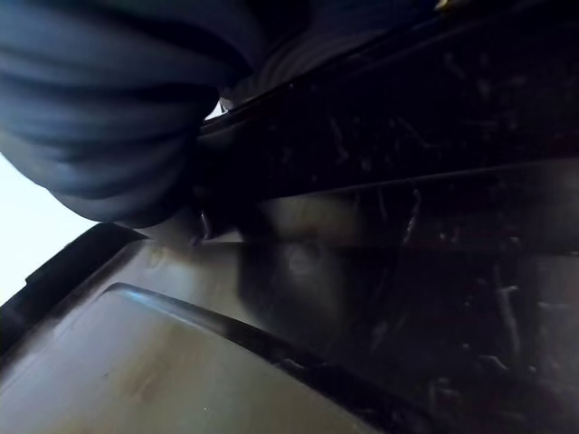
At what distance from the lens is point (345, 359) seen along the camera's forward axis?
2.43 inches

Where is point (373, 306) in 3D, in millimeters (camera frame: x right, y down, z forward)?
(22, 17, 66)

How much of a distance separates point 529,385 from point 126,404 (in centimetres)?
9.1

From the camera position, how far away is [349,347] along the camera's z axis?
63mm

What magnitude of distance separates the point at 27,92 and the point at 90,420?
0.085 metres

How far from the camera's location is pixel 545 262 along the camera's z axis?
0.172ft

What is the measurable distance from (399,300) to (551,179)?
3.8 centimetres

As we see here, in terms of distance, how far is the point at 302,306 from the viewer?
0.078 m

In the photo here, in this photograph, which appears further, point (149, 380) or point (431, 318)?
point (149, 380)

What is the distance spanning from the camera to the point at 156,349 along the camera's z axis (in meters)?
0.087

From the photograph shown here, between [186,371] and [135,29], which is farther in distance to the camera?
[186,371]

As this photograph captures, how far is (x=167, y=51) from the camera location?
5.5cm

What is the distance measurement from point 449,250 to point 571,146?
29 mm

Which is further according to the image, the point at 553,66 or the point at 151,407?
the point at 151,407

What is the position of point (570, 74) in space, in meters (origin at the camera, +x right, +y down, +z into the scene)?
(0.051, -0.027, 0.048)

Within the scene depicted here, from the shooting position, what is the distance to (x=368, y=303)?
67 millimetres

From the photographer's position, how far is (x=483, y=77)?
54 mm

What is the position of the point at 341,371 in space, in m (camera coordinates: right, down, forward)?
(0.014, 0.030, 0.060)

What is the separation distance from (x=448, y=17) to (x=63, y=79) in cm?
7.1

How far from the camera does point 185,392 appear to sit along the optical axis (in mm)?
72
